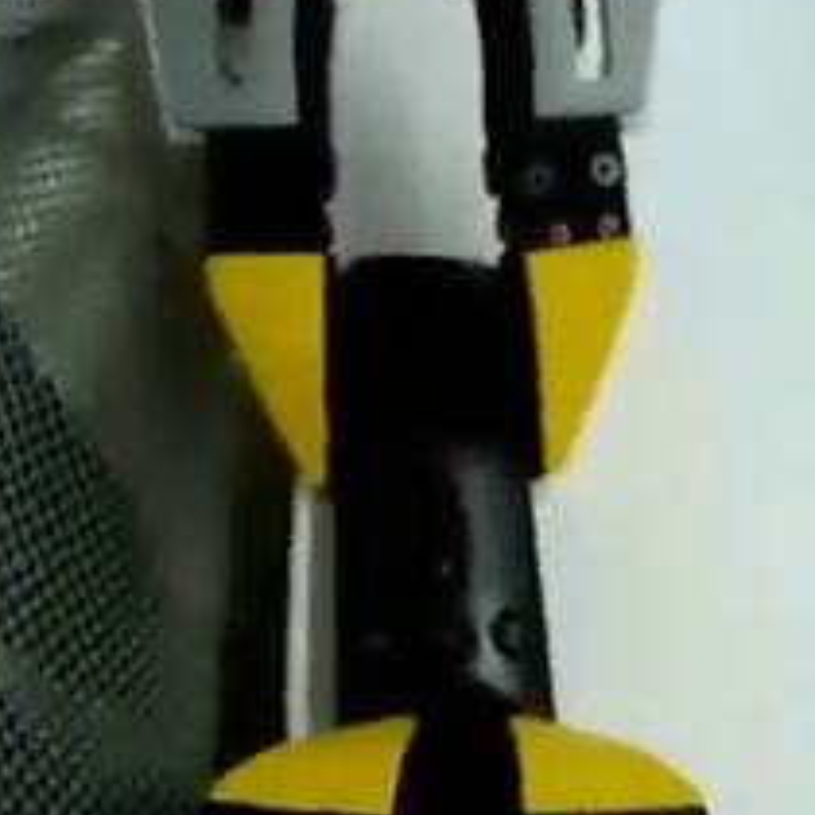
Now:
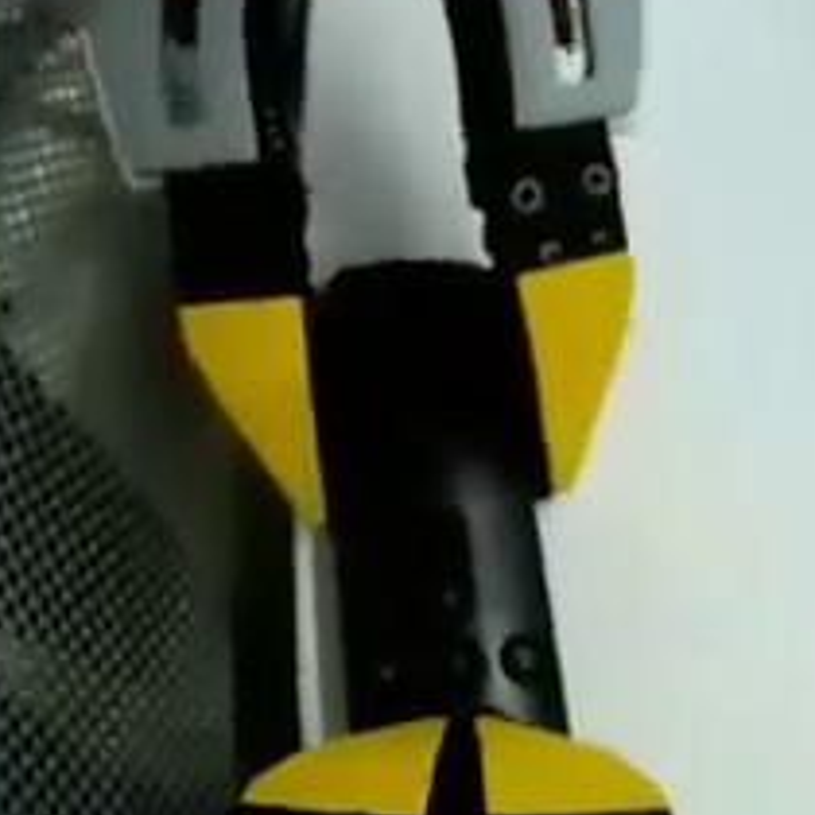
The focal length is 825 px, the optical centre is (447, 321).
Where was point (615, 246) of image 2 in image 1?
[619, 234]
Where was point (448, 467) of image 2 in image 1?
[446, 443]
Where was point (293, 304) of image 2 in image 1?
[316, 262]
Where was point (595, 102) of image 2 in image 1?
[608, 99]
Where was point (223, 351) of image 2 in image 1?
[246, 302]
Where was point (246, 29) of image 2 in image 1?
[296, 4]
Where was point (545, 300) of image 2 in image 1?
[551, 280]
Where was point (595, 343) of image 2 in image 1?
[596, 325]
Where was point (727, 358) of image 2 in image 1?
[721, 362]
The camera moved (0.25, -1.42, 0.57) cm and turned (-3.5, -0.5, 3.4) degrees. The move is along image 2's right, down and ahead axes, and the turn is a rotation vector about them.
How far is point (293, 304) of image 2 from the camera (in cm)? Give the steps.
In image 1: (316, 262)
Lens distortion: small
Without the rotation = (316, 262) rotated by (3.5, 0.5, -3.4) degrees = (318, 219)
Parallax in y = 219 - 304 = -85 px
Pixels from centre = 219 - 321 = -102 px
Depth = (focal length * move down - pixels from centre * move ahead) / parallax = (825 * (-1.42) - (-102) * 0.57) / (-85) = (-1171.5 - (-58.14)) / (-85) = -1113.36 / (-85) = 13.1 cm
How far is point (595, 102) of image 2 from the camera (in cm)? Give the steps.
In image 1: (608, 99)
Lens distortion: too large to triangulate
Depth: about 12.9 cm
